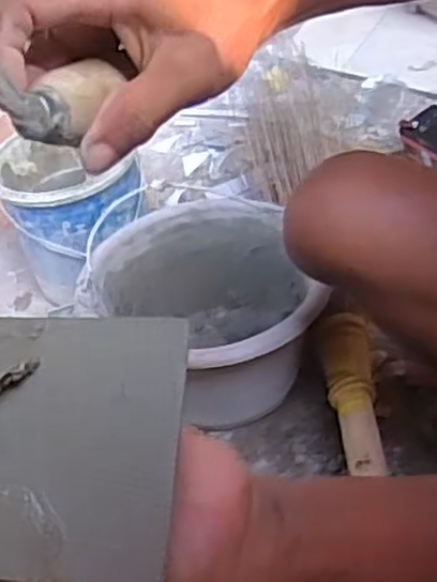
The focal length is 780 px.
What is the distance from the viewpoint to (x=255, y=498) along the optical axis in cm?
27.8

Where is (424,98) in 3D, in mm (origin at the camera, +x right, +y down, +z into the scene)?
(309, -287, 1161)

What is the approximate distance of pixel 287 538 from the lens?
278mm

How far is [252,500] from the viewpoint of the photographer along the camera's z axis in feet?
0.903

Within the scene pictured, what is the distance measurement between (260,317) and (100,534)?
25.85 inches

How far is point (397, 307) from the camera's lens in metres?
0.566

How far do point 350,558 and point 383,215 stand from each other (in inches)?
11.79

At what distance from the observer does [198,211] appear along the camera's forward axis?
849 millimetres

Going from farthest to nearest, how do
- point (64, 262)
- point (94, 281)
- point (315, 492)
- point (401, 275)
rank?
point (64, 262)
point (94, 281)
point (401, 275)
point (315, 492)

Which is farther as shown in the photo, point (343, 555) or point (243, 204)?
point (243, 204)

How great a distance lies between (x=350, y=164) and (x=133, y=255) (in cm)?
34.3

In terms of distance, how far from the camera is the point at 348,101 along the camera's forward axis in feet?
3.908

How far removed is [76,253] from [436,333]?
528 mm

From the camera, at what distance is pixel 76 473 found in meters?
0.247

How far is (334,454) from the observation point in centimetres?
78.0

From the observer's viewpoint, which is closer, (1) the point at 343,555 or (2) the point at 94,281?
(1) the point at 343,555

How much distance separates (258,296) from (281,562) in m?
0.617

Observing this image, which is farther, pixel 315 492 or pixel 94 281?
pixel 94 281

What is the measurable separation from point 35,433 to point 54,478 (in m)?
0.016

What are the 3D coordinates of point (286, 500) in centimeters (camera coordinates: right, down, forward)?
(2.6, 7.9, 28.8)

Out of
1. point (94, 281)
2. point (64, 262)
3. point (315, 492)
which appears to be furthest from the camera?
point (64, 262)

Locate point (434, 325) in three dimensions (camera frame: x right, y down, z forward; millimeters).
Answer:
(157, 25, 558)

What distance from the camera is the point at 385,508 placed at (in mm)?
313
